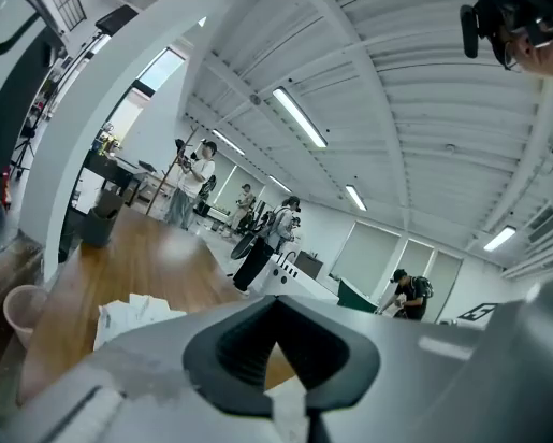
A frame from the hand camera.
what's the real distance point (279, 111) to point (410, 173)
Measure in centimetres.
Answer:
The estimated distance from point (410, 173) to point (279, 111) is 245.1 cm.
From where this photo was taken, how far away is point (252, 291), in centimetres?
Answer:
The distance between the lens and point (252, 291) is 234.3 cm.
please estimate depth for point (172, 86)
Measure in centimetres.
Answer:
Point (172, 86) sits 362.2 cm from the camera.
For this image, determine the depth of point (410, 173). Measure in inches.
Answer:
Measured from the camera, point (410, 173) is 85.8 in away.
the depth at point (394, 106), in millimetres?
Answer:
From the viewpoint of this photo, point (394, 106) is 1375 mm away.
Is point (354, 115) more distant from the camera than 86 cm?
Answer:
yes
